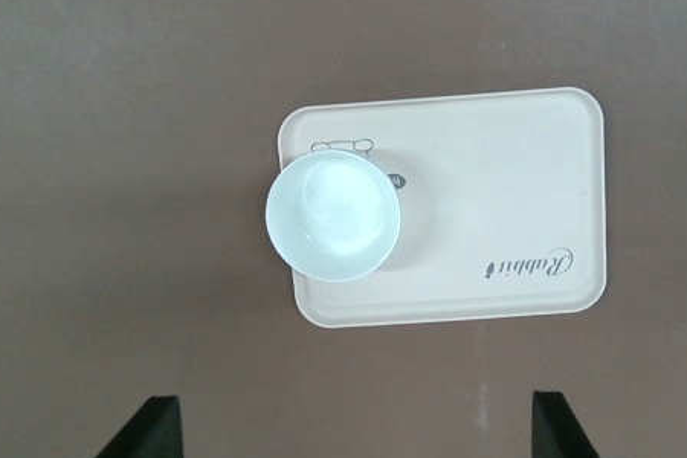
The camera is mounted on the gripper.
Q1. I'm curious how wide the cup is. A rough figure will do. Tell me briefly.
A1. Just about 0.12 meters.

Q2. What's the range from the camera to the cup? A rough figure will do. Tell me briefly.
A2. Roughly 0.56 meters from the viewpoint.

